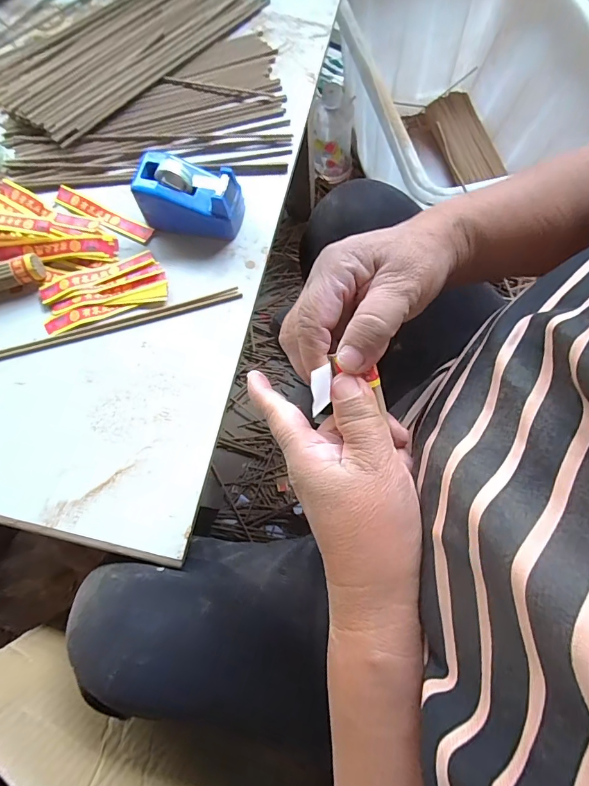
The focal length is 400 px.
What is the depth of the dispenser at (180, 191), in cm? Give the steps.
Endpoints: (131, 182), (245, 211)
Real size ≈ 11.9 cm
Apparent size = √((245 − 131)² + (211 − 182)²) = 118 px
Distance = focal length × real size / apparent size = 400 × 11.9 / 118 = 40.3 cm
